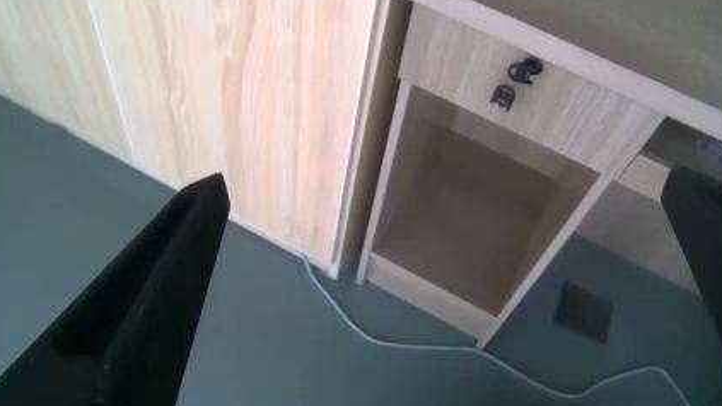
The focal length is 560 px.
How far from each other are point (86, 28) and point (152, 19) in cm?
16.6

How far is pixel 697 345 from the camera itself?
115.5cm

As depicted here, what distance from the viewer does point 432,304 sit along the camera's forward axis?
108.4 cm

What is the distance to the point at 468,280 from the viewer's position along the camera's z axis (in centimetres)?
104.3

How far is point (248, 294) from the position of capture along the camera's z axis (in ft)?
3.685

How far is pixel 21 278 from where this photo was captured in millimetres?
1099

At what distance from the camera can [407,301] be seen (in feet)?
3.704

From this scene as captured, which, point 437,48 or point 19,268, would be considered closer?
point 437,48

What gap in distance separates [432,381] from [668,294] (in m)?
0.599

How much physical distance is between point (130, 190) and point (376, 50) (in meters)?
0.791

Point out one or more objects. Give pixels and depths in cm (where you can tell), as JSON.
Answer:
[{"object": "locked drawer", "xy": [529, 75], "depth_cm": 58.9}, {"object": "white cable", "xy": [529, 381]}]

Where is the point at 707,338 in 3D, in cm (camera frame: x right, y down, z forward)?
(75.2, 29.5, 116.8)

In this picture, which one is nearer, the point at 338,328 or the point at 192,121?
the point at 192,121

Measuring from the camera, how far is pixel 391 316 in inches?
44.30

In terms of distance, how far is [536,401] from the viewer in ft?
3.443

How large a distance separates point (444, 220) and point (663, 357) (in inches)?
21.40

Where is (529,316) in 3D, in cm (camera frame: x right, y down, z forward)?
(35.6, 23.9, 115.5)

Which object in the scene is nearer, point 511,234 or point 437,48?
point 437,48
